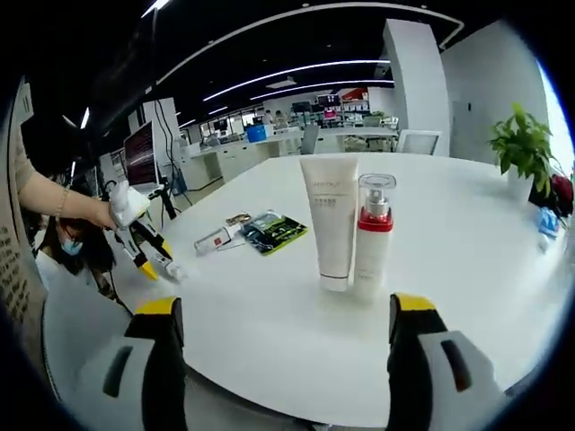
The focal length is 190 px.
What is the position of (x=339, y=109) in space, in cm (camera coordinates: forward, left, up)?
(442.0, -146.7, 287.4)

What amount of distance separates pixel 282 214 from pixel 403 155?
83.2 centimetres

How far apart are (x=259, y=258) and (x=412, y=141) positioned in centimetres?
115.4

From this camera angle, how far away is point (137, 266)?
0.278m

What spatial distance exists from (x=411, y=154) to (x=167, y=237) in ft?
4.032

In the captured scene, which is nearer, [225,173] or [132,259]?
[132,259]

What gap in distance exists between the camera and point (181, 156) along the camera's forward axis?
3.344 metres

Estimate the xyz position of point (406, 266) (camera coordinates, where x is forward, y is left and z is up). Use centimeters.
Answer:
(25.6, -19.9, -8.3)

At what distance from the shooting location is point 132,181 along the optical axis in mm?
619

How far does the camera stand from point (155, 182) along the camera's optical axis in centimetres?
52.8

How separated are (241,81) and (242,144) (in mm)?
2833

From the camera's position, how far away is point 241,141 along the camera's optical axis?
327.4 centimetres

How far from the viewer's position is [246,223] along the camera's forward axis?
48.1 cm

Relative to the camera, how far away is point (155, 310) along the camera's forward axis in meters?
0.075

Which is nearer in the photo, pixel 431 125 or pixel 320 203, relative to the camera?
pixel 320 203

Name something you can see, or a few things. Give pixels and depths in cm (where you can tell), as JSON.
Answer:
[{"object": "white tube", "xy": [329, 220], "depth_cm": 20.3}, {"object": "pump bottle", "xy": [372, 235], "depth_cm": 17.4}, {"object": "potted plant", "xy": [523, 147]}]

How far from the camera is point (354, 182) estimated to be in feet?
0.579

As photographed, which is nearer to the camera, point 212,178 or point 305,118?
point 212,178
